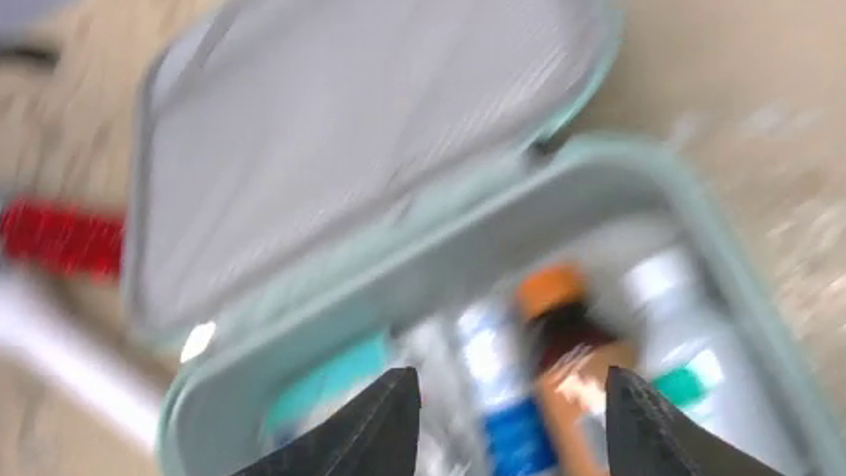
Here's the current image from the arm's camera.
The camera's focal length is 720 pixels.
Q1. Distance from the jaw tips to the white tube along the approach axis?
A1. around 17.2 cm

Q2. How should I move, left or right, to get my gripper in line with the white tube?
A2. left

